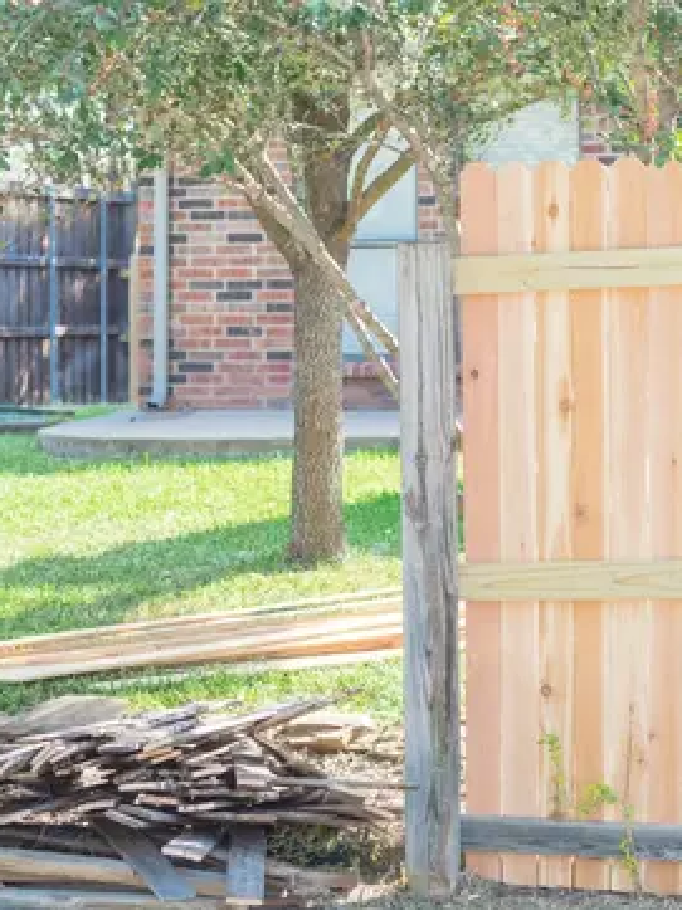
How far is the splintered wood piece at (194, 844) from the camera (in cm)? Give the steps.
Opposite edges: (160, 850), (220, 836)
True size ≈ 15.4 cm
Size in pixels = √((220 − 160)² + (850 − 836)²) = 62 px
Focal length ≈ 2220 px
Depth = focal length × true size / size in pixels = 2220 × 15.4 / 62 = 551.4 cm
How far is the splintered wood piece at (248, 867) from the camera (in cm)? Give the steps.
Opposite edges: (247, 827), (244, 906)
True size ≈ 19.8 cm
Size in pixels = √((247 − 244)² + (906 − 827)²) = 79 px
Depth = focal length × true size / size in pixels = 2220 × 19.8 / 79 = 556.4 cm
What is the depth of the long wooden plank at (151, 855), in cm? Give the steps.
Opposite edges: (109, 821), (181, 902)
True size ≈ 27.7 cm
Size in pixels = √((181 − 109)² + (902 − 821)²) = 108 px
Depth = focal length × true size / size in pixels = 2220 × 27.7 / 108 = 569.4 cm
